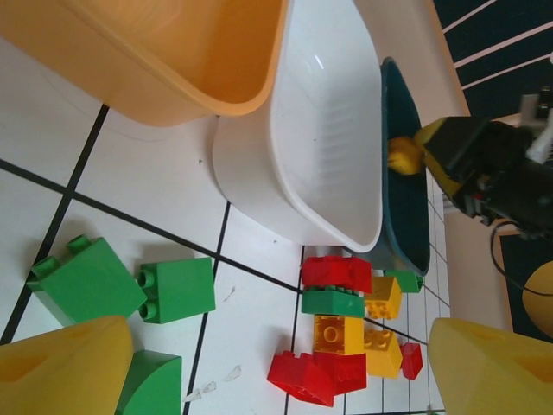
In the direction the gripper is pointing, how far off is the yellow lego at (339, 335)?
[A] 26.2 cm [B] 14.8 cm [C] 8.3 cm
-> B
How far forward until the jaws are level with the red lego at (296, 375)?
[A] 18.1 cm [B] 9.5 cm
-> B
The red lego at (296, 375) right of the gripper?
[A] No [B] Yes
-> B
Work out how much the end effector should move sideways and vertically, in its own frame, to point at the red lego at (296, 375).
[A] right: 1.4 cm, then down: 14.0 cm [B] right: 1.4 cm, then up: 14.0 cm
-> A
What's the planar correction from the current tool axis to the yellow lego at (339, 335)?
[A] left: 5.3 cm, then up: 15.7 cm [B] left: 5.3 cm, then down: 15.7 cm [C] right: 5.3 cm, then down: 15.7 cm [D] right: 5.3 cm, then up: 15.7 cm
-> C
